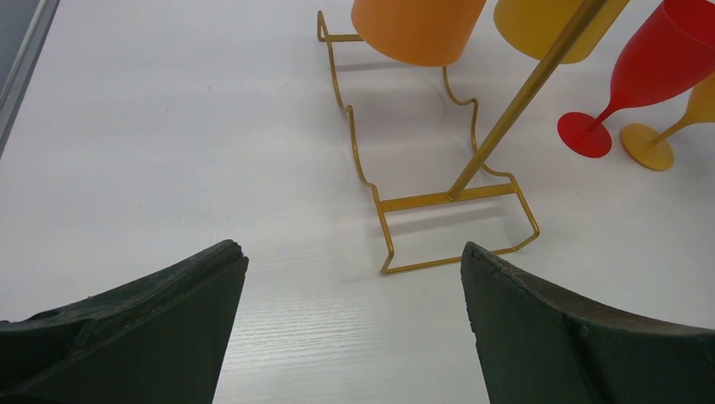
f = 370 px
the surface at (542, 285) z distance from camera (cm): 9.6
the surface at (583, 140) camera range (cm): 47.2
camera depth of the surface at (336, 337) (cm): 32.9
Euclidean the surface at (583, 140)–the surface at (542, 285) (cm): 45.9
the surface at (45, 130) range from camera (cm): 38.8
